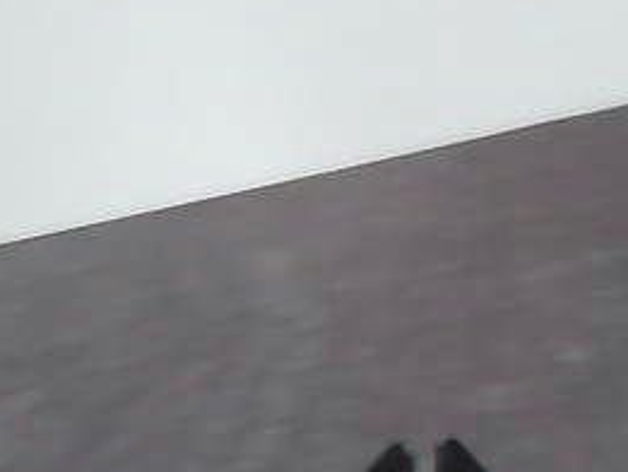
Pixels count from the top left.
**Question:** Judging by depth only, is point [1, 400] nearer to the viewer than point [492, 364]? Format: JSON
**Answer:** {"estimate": false}

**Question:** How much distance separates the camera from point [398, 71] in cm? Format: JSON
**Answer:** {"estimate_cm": 75.8}

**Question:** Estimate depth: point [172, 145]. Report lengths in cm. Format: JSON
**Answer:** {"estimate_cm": 82.1}

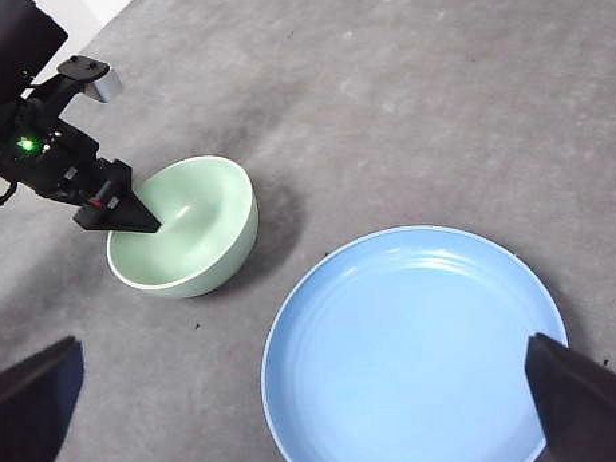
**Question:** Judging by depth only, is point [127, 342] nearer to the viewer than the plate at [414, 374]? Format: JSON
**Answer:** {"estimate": false}

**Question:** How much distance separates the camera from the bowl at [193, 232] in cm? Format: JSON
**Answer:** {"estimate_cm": 55.6}

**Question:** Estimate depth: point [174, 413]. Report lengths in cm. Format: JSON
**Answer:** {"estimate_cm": 45.7}

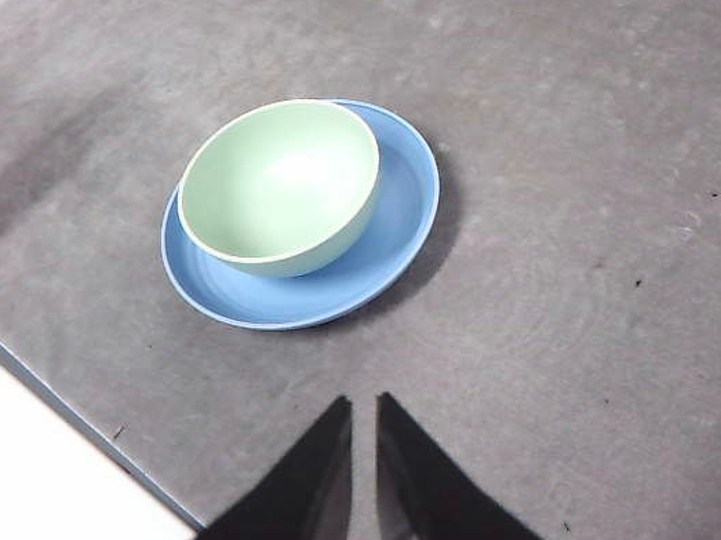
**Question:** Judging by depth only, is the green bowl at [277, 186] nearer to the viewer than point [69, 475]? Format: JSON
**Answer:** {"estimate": false}

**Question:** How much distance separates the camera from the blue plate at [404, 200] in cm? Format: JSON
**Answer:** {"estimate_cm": 43.2}

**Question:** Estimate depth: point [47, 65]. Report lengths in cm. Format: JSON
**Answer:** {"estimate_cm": 63.8}

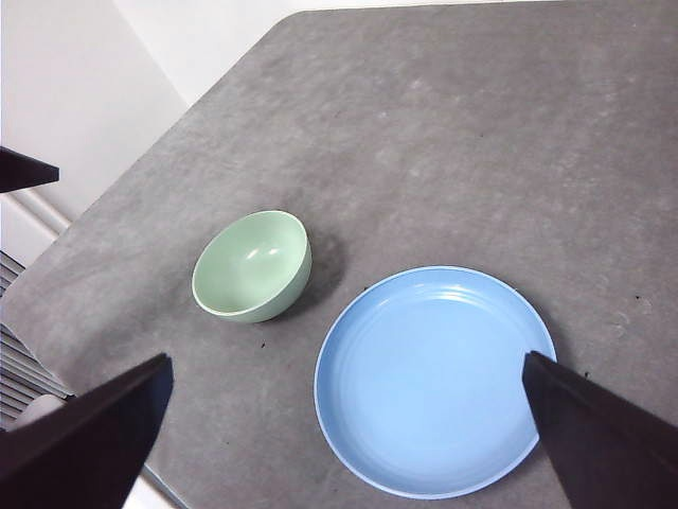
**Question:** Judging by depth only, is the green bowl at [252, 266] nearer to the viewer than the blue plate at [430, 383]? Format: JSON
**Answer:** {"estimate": false}

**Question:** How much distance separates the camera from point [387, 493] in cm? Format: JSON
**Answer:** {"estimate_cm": 37.1}

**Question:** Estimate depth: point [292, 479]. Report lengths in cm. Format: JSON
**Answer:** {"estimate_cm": 40.1}

